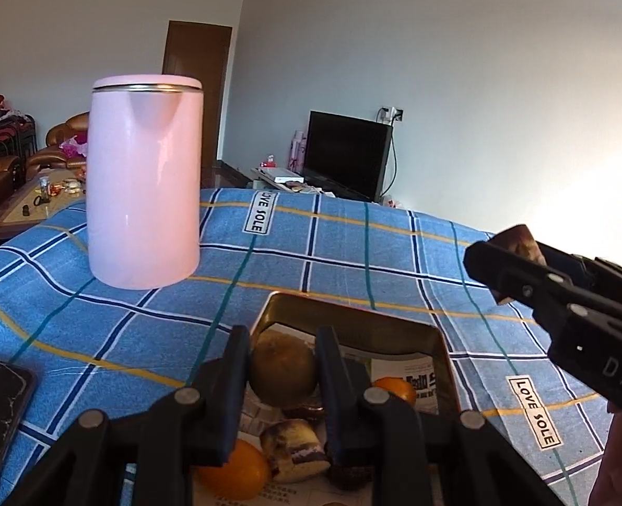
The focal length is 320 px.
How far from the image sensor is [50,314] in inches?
8.56

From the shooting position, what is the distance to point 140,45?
2917 mm

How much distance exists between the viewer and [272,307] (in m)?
0.261

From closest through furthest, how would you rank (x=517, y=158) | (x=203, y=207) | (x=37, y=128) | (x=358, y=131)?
(x=203, y=207)
(x=517, y=158)
(x=358, y=131)
(x=37, y=128)

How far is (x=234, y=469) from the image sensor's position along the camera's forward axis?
0.422 feet

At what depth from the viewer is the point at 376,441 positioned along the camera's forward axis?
0.066m

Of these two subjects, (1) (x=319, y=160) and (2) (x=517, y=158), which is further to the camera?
(1) (x=319, y=160)

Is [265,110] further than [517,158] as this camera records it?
Yes

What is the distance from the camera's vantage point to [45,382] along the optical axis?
15.8 centimetres

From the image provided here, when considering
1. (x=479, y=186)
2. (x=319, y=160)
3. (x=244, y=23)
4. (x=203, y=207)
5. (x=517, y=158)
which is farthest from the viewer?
(x=244, y=23)

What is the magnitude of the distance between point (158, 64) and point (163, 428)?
171.96 inches

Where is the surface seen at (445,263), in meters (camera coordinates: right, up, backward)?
(0.202, -0.016, -0.449)

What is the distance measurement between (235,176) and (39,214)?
276.5cm

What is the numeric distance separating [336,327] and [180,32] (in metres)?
4.435

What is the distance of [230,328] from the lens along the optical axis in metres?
0.268

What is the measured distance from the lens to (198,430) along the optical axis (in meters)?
0.066

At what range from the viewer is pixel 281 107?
2777 millimetres

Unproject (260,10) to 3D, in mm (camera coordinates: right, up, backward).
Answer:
(-525, 2873, -2956)

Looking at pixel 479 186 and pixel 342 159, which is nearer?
pixel 479 186

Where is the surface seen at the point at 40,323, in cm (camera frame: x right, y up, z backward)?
(-23.9, -6.4, -20.4)

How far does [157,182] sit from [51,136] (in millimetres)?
3696

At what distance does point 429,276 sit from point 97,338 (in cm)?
40.3

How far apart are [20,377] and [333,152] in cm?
197.8
